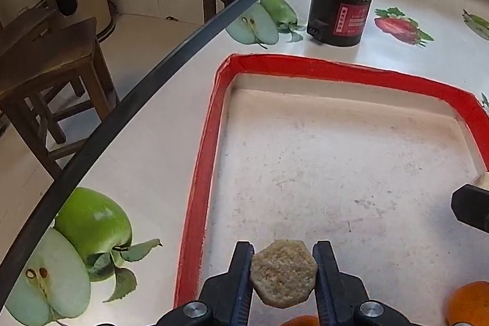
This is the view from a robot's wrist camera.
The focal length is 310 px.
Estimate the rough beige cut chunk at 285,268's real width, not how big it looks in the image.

about 2.3 centimetres

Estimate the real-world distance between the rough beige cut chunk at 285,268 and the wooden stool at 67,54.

about 93.7 centimetres

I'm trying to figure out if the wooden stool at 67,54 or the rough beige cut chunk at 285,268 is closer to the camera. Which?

the rough beige cut chunk

